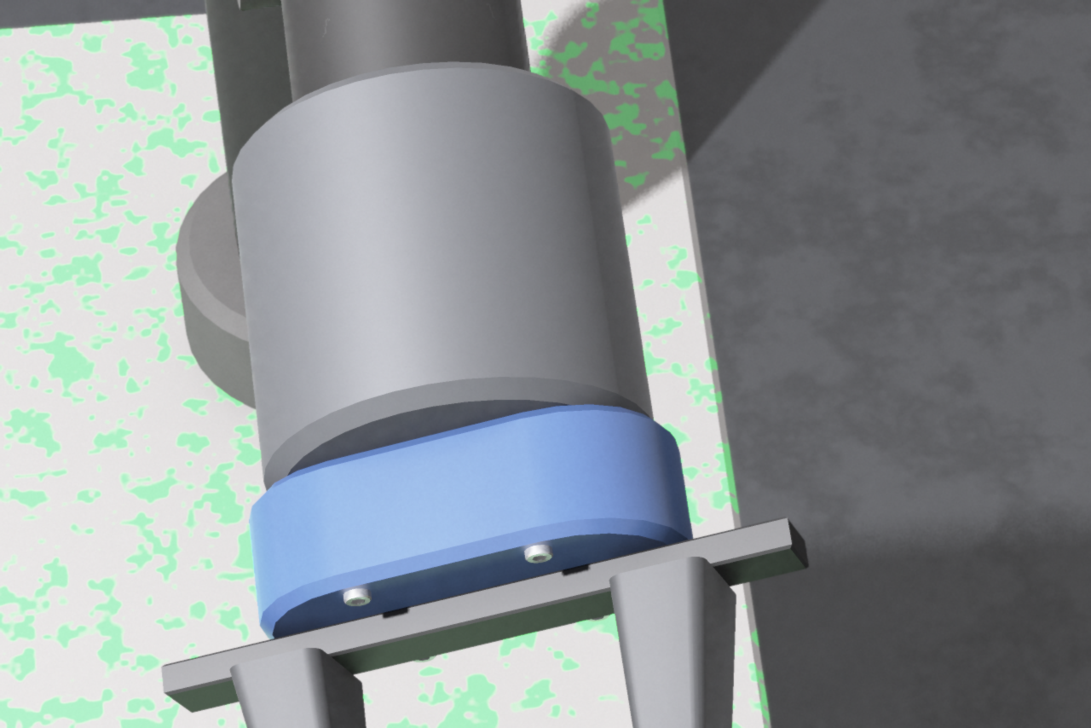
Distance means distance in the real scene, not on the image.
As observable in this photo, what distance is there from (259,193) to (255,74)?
0.798 feet

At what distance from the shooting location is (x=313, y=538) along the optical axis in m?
0.666

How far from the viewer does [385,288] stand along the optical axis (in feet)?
2.180

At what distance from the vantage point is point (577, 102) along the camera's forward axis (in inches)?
27.38

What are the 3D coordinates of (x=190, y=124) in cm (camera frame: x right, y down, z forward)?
(-10.2, -6.9, 108.0)

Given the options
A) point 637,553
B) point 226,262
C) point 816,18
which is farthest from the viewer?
point 816,18

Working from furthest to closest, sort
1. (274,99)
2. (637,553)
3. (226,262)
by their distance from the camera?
(226,262)
(274,99)
(637,553)

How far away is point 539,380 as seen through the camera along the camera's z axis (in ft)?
2.164

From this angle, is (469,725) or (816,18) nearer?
(469,725)

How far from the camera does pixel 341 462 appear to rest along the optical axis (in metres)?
0.670

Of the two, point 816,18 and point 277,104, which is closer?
point 277,104

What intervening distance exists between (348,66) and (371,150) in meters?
0.031

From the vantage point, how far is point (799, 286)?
7.044 ft

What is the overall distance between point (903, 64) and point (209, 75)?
121.9 centimetres

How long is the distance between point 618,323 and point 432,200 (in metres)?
0.041

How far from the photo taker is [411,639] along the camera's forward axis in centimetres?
67.3

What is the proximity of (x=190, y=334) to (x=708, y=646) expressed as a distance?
14.99 inches

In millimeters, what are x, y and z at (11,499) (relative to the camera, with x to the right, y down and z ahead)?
(-140, 35, 987)

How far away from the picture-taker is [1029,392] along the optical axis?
6.851 ft

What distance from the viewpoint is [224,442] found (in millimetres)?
998

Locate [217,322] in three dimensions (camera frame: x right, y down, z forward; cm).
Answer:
(-8.6, -1.1, 98.5)

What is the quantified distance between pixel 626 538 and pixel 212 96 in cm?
45.6
